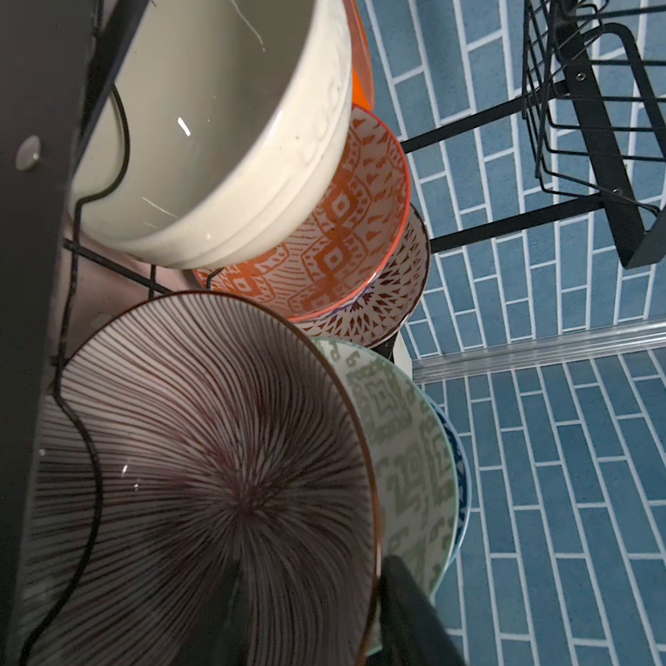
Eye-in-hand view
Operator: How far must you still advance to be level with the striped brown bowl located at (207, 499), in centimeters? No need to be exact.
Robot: Measured along the approach axis, the fingertips are short of the striped brown bowl located at (207, 499) by 4 centimeters.
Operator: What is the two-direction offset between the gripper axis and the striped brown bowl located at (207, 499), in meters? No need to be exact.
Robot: The alignment correction needed for the striped brown bowl located at (207, 499) in the tool frame is 0.03 meters left and 0.02 meters down.
